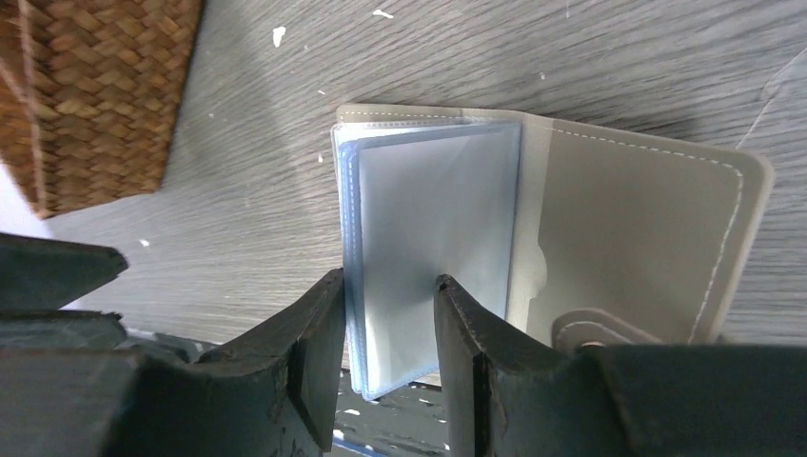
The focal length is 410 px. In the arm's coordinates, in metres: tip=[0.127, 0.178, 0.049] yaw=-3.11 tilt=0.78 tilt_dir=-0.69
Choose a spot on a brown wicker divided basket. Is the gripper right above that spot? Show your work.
Brown wicker divided basket: at (93, 52)
Spot straight below the gripper: (390, 283)
Error right in the image ≈ -0.172 m
Error up in the image ≈ 0.079 m
Image right, in the arm's axes = (cos(yaw), sin(yaw)) = (cos(-3.11), sin(-3.11)) = (-1.000, -0.032)
Image up, in the arm's axes = (-sin(yaw), cos(yaw)) = (0.032, -1.000)
Move = error right × image right + error up × image up = -0.172 × (-1.000, -0.032) + 0.079 × (0.032, -1.000) = (0.175, -0.073) m
Goal = tip + move = (0.127, 0.178) + (0.175, -0.073) = (0.302, 0.105) m
Length of the move = √(0.175² + (-0.073)²) = 0.190 m
Lined up (within 0.02 m)? 0.190 ≥ 0.02, so no
